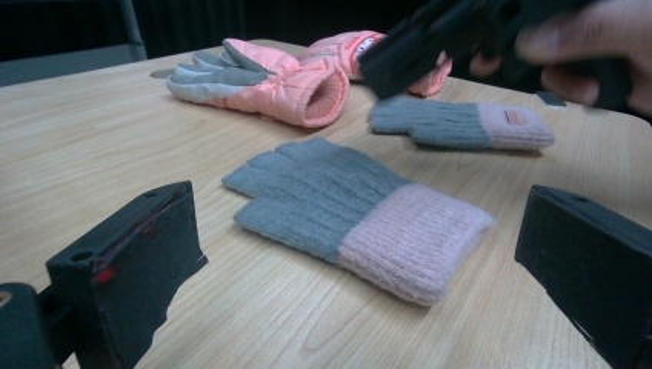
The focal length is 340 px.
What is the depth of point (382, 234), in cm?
16.8
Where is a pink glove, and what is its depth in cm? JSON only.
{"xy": [340, 48], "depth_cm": 42.2}
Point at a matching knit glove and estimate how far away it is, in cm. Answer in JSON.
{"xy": [445, 125], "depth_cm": 30.0}
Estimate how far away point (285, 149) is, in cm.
24.9
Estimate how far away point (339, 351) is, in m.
0.135
